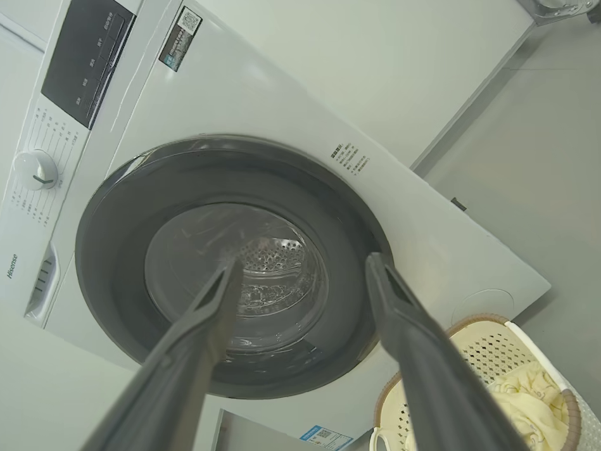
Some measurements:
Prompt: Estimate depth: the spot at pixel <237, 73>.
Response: Close to 0.367 m.

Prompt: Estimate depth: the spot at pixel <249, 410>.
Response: Close to 0.639 m.

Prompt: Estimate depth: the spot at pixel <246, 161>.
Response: Close to 0.377 m.

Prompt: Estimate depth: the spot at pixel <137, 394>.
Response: Close to 0.066 m.

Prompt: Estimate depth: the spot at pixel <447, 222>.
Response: Close to 0.456 m.

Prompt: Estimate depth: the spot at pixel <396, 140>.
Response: Close to 1.047 m.

